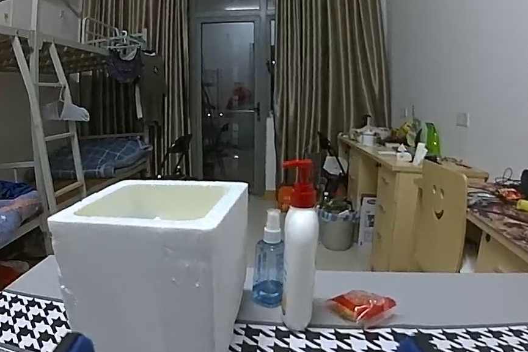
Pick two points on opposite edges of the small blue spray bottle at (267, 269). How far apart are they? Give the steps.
True span ≈ 13.1 cm
Edges: (265, 306), (273, 209)
Span in the image = √((273 - 265)² + (306 - 209)²) = 97 px
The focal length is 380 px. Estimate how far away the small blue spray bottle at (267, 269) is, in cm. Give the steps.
Distance from the camera = focal length · true span / span in the image = 380 · 13.1 / 97 = 51.3 cm
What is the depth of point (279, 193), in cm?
357.9
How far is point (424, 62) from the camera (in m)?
2.51
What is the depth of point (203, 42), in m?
3.72
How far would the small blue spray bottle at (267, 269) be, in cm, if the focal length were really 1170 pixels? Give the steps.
Distance from the camera = focal length · true span / span in the image = 1170 · 13.1 / 97 = 158.0 cm
